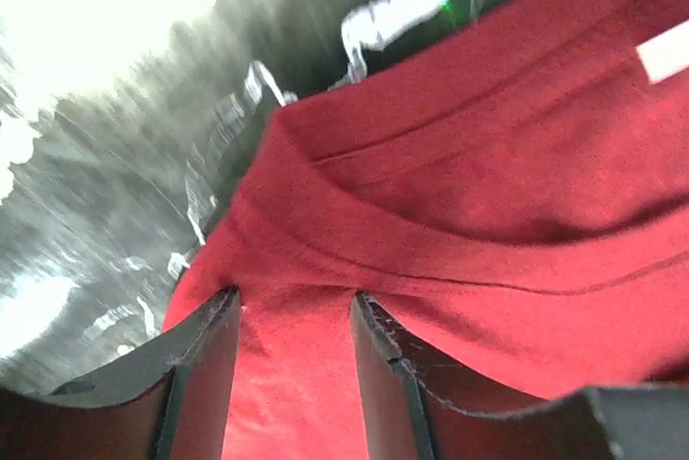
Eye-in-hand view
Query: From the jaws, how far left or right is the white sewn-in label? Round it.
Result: 3 inches to the right.
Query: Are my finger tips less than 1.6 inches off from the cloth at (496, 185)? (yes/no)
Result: No.
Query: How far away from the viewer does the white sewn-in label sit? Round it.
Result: About 4 inches.
